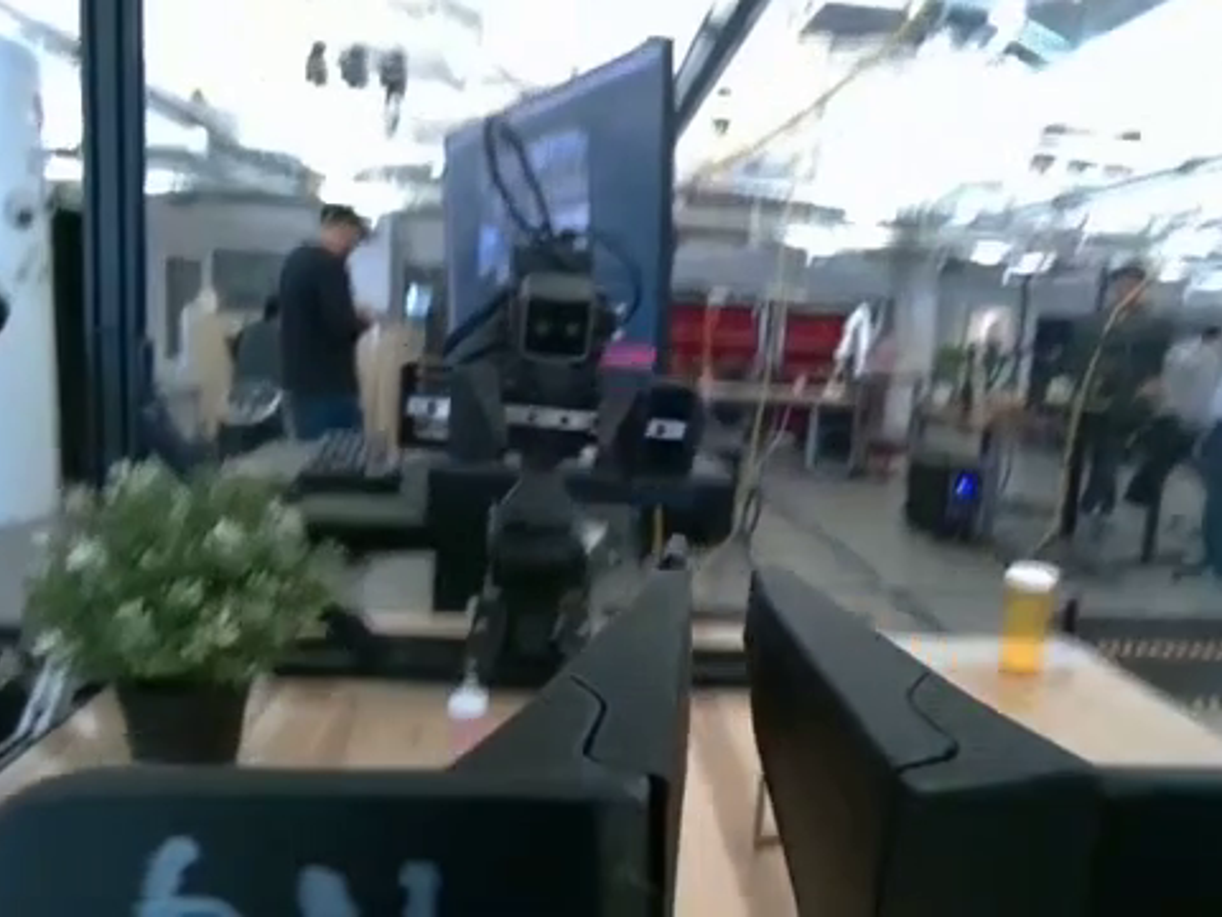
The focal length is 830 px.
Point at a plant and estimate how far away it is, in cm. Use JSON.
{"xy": [187, 582], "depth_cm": 51.1}
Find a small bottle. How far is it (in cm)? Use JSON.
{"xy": [469, 699], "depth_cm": 59.6}
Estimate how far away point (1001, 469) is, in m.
4.507
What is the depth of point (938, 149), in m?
4.359
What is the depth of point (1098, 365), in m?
4.370
